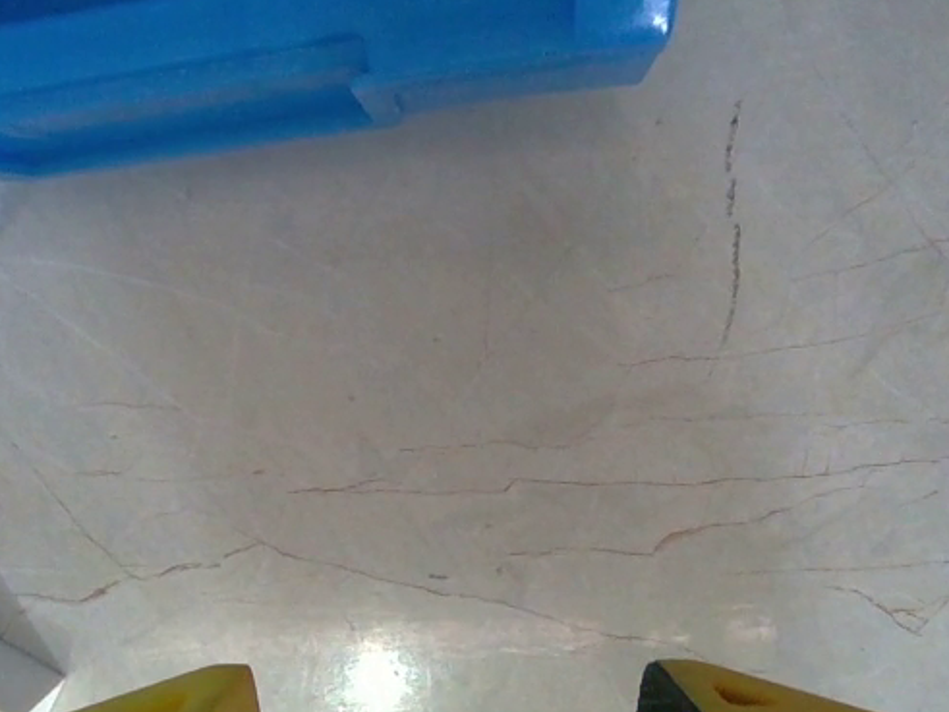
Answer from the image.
- In this view, is the blue tray at (215, 66) located to the right of the fingertips? Format: JSON
- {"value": false}
- gripper needs to close in on the blue tray at (215, 66) — up or down in the frame? Format: JSON
- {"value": "up"}
